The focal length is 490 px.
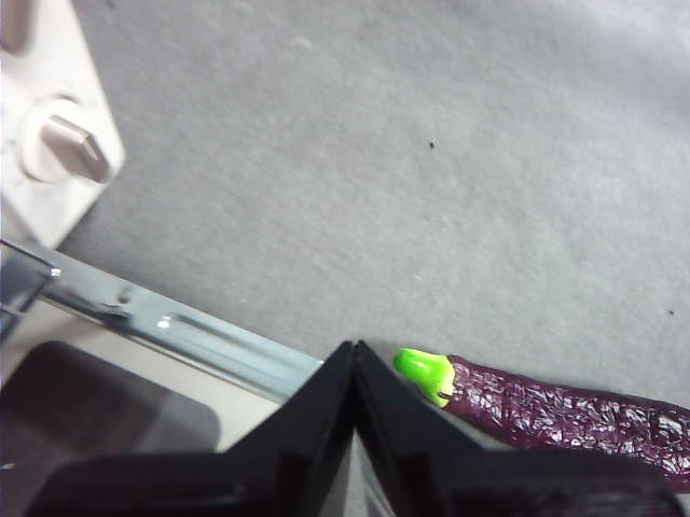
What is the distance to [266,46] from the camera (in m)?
0.358

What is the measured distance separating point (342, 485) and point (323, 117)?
0.902 ft

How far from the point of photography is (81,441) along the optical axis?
229 mm

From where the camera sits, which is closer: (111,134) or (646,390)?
(111,134)

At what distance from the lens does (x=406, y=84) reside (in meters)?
0.364

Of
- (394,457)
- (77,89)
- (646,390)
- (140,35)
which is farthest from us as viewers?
(140,35)

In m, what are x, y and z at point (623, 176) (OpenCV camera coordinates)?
(0.196, -0.061, 0.358)

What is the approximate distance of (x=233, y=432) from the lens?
20.2 centimetres

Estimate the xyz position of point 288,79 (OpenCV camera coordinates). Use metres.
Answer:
(-0.046, -0.128, 0.348)

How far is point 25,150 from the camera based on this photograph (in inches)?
7.64

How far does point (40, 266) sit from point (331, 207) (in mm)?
157

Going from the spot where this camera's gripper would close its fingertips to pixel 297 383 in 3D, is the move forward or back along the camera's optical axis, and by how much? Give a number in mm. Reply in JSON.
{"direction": "forward", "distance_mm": 88}

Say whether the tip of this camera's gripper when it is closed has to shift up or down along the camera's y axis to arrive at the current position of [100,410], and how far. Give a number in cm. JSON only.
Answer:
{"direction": "down", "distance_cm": 4.2}

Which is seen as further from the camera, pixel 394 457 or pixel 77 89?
pixel 77 89

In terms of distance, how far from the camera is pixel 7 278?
212 mm

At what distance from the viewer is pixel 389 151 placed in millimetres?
334

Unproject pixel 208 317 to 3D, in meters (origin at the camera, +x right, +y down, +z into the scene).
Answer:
(-0.066, 0.026, 0.222)

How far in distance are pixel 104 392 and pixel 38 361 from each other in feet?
0.110

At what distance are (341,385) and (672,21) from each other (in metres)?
0.524

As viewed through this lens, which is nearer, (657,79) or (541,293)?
(541,293)

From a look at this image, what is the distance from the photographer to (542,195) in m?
0.338

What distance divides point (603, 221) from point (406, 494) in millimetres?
321

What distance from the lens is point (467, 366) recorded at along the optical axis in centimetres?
24.7

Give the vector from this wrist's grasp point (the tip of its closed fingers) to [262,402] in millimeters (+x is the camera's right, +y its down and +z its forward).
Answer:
(-39, 31, 84)

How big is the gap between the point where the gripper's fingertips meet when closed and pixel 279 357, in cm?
10.0

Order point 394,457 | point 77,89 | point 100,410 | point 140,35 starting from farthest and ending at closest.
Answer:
point 140,35
point 100,410
point 77,89
point 394,457

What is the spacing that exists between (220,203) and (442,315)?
5.86 inches
